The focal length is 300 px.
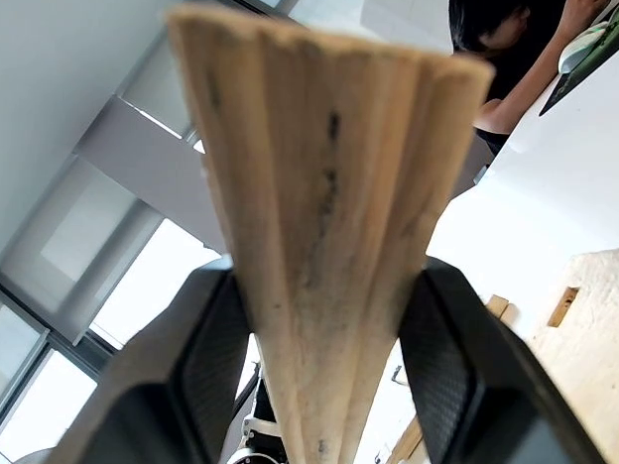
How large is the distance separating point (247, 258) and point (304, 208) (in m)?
0.018

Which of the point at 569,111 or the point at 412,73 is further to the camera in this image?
the point at 569,111

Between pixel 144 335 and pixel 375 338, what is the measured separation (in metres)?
0.058

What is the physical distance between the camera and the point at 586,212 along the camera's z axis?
0.307 m

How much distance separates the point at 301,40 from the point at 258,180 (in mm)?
25

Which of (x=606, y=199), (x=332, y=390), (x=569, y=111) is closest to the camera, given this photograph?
(x=332, y=390)

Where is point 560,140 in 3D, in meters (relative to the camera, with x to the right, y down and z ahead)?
(0.408, -0.148, 0.488)

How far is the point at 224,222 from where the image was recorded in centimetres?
6.6

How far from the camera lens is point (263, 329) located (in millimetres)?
81

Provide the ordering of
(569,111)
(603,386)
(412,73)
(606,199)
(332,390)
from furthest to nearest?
(569,111) > (606,199) > (603,386) > (332,390) > (412,73)

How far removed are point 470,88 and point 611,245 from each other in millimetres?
299

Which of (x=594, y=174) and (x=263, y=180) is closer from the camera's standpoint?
(x=263, y=180)

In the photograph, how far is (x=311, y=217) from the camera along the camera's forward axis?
0.207ft

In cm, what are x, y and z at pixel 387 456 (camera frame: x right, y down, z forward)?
(8.6, 24.8, 31.9)

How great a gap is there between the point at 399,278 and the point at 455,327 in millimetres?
17

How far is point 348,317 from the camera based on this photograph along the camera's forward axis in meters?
0.077

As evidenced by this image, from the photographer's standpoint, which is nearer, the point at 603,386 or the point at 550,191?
the point at 603,386

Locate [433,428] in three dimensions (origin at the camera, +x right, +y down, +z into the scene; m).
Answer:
(0.028, 0.045, 0.066)

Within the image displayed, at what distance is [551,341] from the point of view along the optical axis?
20.4 centimetres

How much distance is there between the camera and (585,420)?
5.85 inches

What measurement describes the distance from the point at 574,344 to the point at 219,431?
0.226 meters

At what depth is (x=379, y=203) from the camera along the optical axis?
0.205 ft

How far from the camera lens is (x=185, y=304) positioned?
6.4 centimetres
